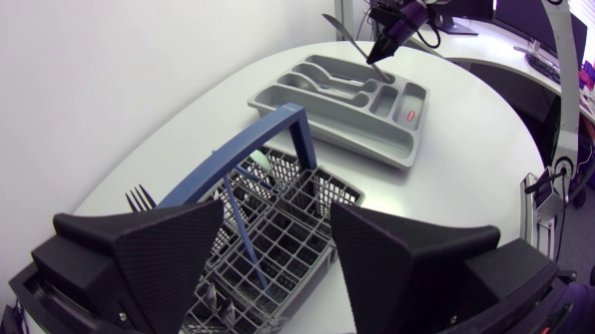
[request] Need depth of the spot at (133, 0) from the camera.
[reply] 32.5 centimetres
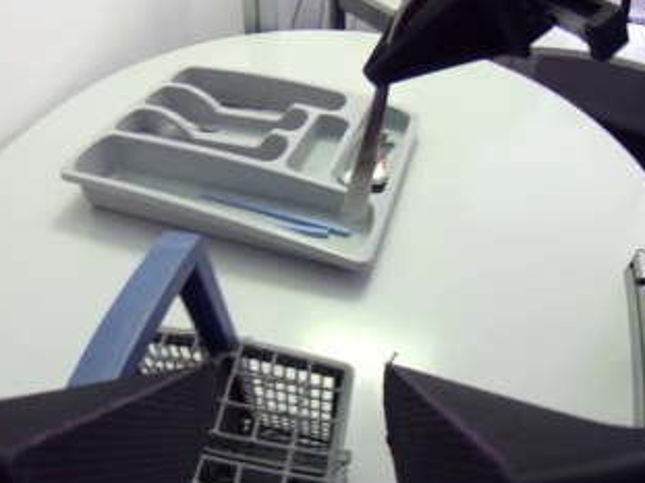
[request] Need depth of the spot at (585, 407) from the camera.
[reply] 33.7 centimetres
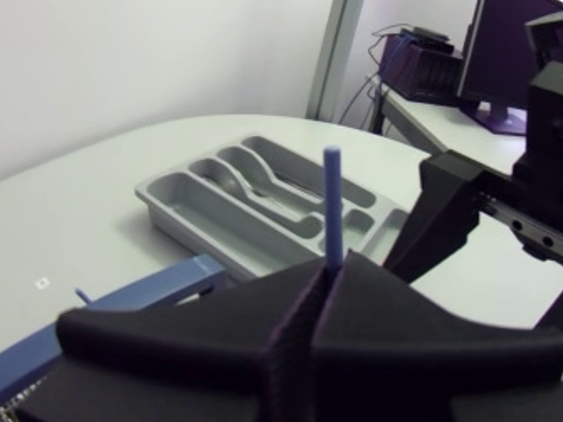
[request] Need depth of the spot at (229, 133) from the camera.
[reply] 81.3 centimetres
